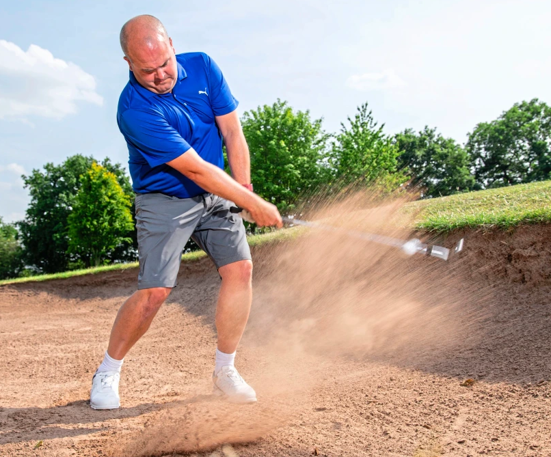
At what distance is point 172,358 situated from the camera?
5.22m

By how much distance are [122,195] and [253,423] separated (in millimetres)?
39057

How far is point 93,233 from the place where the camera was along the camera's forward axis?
3639 centimetres

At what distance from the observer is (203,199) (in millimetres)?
3273

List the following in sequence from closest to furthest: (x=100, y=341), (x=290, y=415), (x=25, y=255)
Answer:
(x=290, y=415), (x=100, y=341), (x=25, y=255)

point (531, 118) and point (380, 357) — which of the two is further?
point (531, 118)

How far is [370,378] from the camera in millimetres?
3544

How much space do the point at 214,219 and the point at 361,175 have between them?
2635 cm

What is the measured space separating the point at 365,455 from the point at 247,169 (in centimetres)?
204

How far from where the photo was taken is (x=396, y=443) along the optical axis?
2.49 metres

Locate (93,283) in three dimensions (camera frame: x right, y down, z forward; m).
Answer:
(-4.03, 1.23, 10.36)

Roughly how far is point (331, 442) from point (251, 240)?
19.4 feet

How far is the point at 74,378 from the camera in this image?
4.56 m

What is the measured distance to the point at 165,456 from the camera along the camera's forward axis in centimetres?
239

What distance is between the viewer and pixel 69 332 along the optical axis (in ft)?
23.9

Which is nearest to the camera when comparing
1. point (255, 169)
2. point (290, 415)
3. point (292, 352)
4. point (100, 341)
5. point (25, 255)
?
point (290, 415)

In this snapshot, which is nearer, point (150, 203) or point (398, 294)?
point (150, 203)

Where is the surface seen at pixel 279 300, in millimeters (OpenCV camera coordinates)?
(53, 1025, 6613)

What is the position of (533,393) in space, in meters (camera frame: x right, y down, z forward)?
(1.61, 1.03, 2.90)

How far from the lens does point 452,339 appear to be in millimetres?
4088

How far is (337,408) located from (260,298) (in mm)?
3950

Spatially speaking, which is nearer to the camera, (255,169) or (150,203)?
(150,203)

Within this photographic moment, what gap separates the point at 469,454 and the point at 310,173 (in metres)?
31.4
